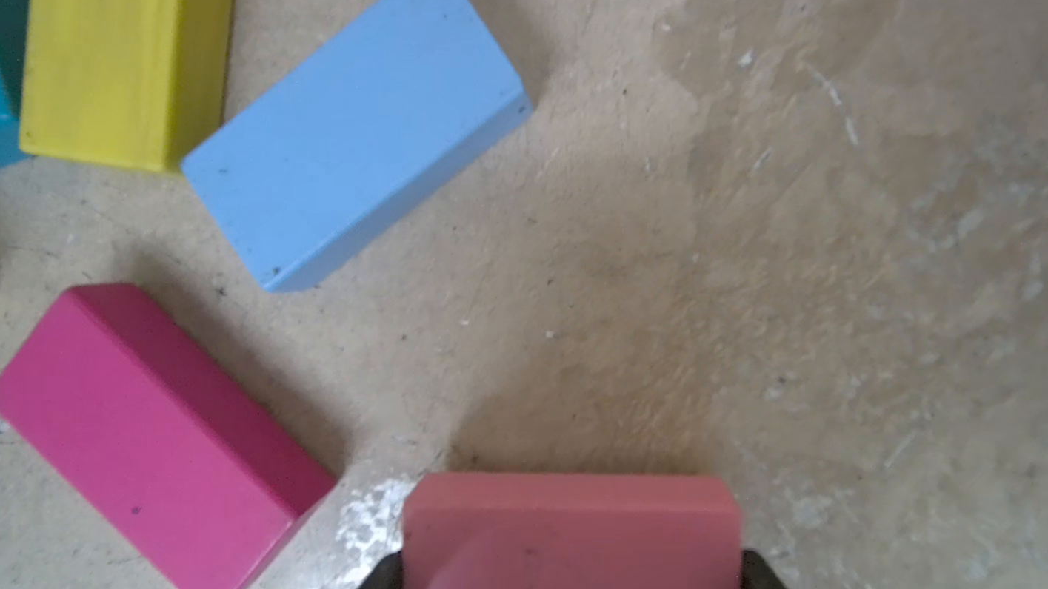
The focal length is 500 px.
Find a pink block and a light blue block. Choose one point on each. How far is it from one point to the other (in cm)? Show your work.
Pink block: pixel (111, 389), depth ~ 9.6 cm
Light blue block: pixel (402, 100), depth ~ 9.2 cm
Offset across the image ~ 7.6 cm
Depth offset = 9.6 - 9.2 = 0.4 cm
Straight-line distance = sqrt(offset across the image**2 + depth offset**2) = sqrt(7.6**2 + 0.4**2) = 7.6 cm
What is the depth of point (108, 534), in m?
0.11
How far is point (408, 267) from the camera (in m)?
0.11
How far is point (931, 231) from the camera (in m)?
0.10
